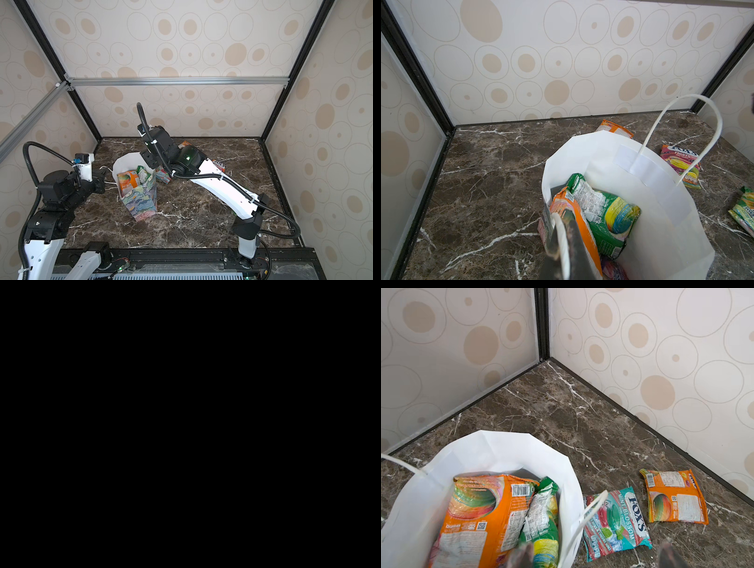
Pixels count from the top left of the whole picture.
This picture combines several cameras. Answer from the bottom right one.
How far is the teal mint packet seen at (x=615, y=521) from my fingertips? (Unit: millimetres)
376
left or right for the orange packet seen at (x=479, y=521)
left
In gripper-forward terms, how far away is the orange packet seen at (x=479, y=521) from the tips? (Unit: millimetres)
141
